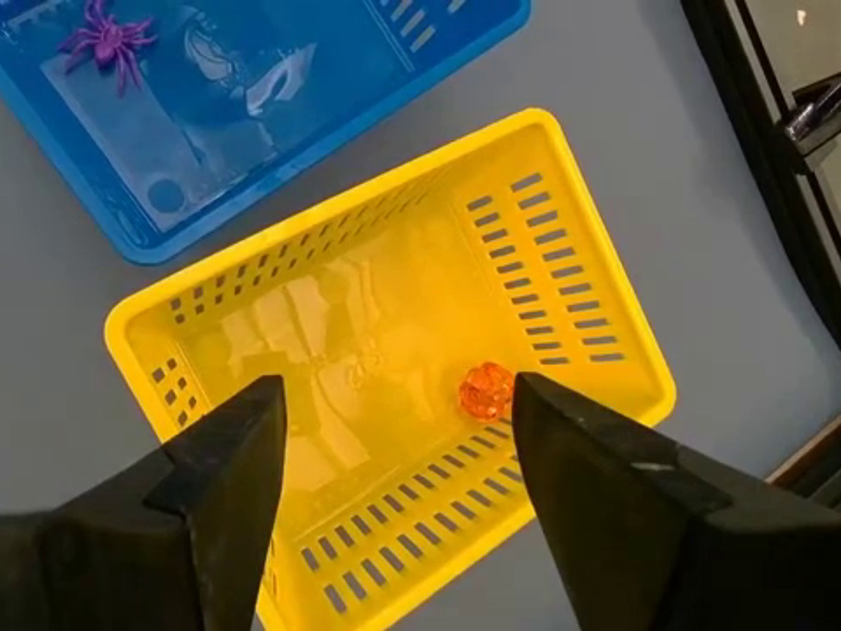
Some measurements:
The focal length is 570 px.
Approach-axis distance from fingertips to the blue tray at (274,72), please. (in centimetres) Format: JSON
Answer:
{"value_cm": 13.6}
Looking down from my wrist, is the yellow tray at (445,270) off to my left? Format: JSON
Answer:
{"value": false}
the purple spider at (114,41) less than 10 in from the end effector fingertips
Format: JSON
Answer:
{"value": true}
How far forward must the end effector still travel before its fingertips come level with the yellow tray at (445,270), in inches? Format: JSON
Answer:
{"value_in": 5.0}
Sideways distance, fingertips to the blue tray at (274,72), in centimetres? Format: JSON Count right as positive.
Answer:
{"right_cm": -3.7}
